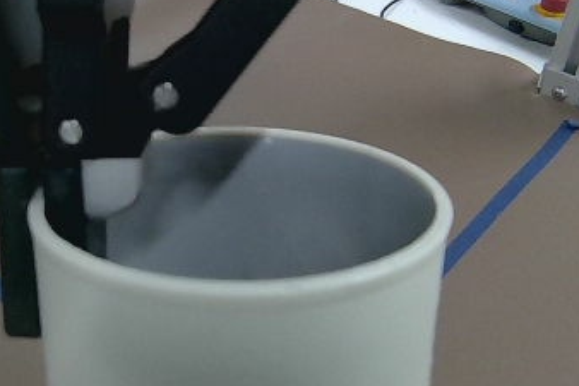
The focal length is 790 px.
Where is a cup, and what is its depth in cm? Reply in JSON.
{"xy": [244, 379], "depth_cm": 14.6}
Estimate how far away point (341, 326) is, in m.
0.146
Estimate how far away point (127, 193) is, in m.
0.166
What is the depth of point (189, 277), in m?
0.212
